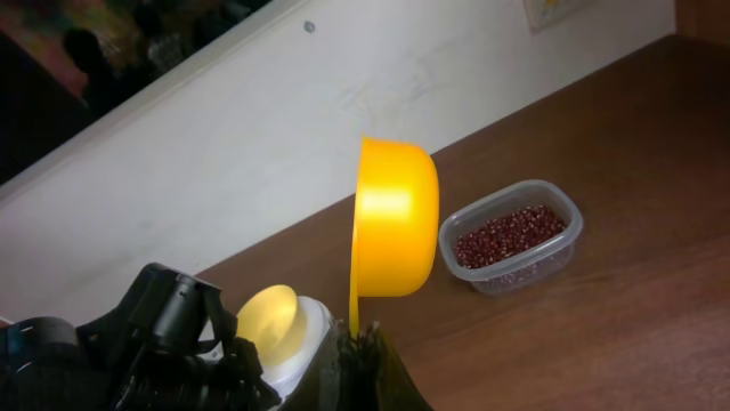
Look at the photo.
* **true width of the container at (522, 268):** 16.0 centimeters
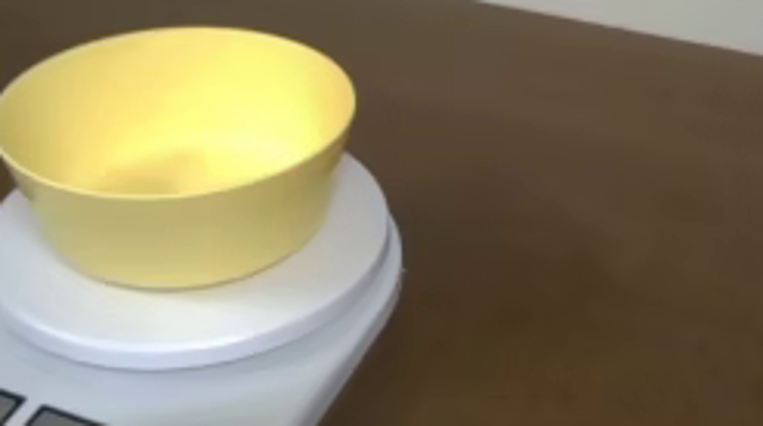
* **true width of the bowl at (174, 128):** 10.8 centimeters
